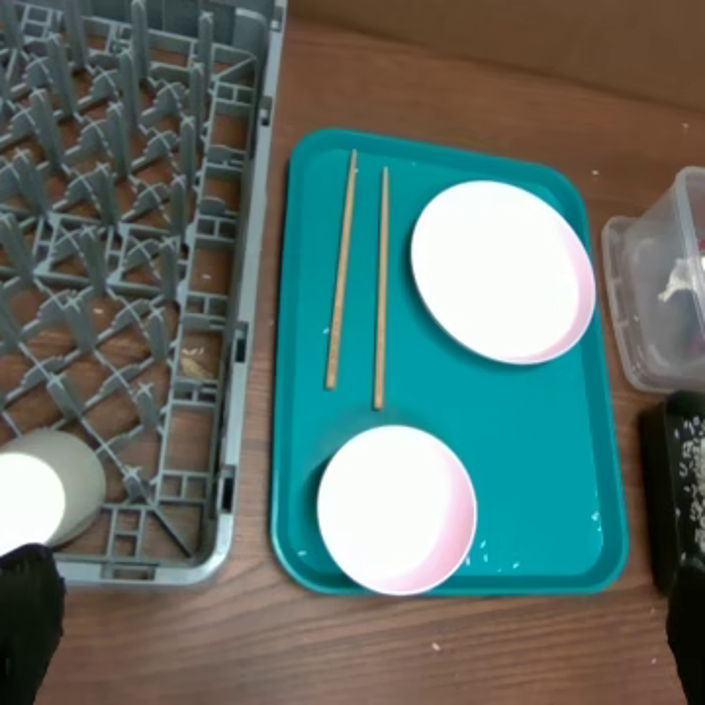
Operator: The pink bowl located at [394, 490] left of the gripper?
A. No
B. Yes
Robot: A. No
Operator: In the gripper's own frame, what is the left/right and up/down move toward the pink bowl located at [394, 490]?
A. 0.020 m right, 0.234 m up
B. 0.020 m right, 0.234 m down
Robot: B. 0.020 m right, 0.234 m down
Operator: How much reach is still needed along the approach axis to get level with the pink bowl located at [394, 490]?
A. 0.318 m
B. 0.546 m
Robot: A. 0.318 m
